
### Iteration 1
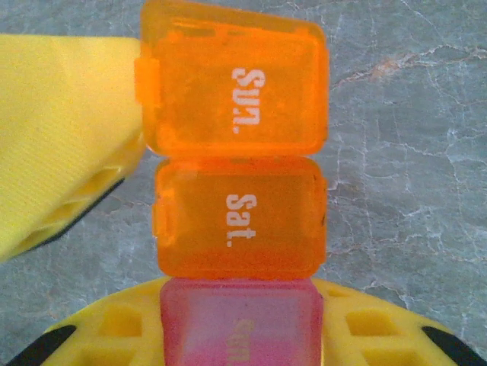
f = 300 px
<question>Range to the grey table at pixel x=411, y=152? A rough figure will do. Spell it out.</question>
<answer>Sixteen centimetres.</answer>
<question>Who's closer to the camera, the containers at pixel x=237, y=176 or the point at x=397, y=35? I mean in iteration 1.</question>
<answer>The containers at pixel x=237, y=176.</answer>

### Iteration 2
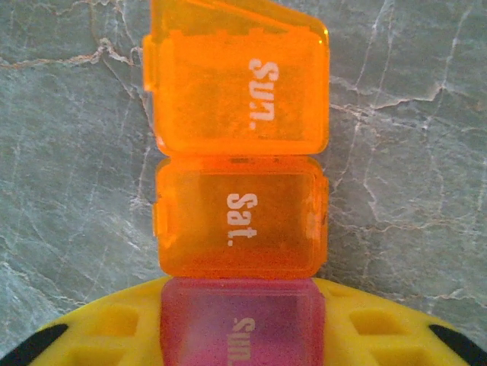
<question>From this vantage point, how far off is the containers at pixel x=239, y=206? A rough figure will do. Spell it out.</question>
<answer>Seven centimetres.</answer>
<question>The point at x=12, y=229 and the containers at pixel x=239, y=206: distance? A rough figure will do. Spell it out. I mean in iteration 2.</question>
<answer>Ten centimetres.</answer>

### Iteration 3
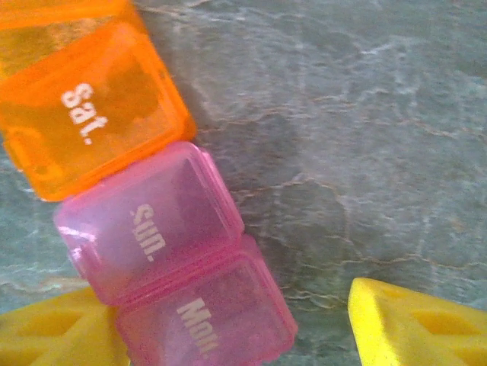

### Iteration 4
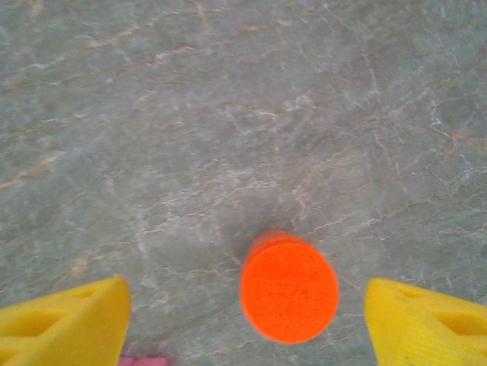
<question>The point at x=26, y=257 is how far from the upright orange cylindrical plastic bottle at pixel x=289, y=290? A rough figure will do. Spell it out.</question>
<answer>Twenty-five centimetres.</answer>

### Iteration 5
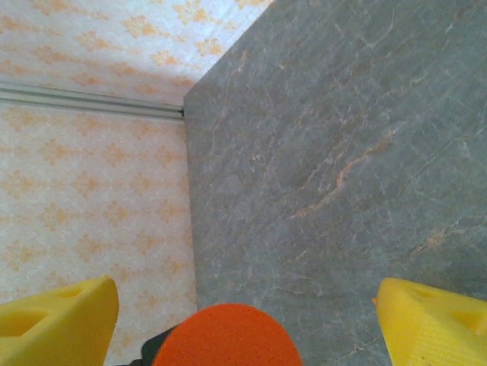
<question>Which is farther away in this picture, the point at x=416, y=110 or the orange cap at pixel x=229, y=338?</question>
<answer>The point at x=416, y=110.</answer>
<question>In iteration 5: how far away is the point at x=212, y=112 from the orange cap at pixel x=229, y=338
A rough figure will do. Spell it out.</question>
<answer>Fifty-five centimetres.</answer>

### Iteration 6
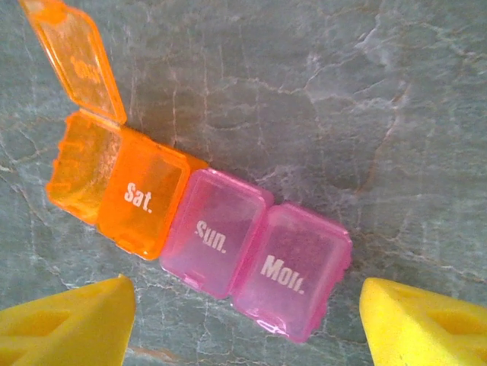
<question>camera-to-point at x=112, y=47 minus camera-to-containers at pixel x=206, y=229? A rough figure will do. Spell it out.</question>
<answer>Three centimetres.</answer>
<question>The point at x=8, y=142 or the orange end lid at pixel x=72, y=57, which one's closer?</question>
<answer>The orange end lid at pixel x=72, y=57.</answer>
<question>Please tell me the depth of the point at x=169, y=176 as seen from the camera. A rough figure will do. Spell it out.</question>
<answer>Ten centimetres.</answer>
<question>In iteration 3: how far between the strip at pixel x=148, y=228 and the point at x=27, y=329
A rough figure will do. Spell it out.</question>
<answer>Three centimetres.</answer>
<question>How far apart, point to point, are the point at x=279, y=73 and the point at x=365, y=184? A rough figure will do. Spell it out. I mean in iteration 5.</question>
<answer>Twenty-one centimetres.</answer>
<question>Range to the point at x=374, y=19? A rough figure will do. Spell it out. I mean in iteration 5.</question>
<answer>Thirty centimetres.</answer>
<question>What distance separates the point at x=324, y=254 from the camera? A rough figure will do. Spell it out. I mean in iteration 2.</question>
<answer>Seven centimetres.</answer>
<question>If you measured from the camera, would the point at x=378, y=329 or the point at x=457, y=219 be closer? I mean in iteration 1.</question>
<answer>The point at x=378, y=329.</answer>
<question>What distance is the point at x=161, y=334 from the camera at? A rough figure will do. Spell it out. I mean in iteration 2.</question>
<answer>Seven centimetres.</answer>
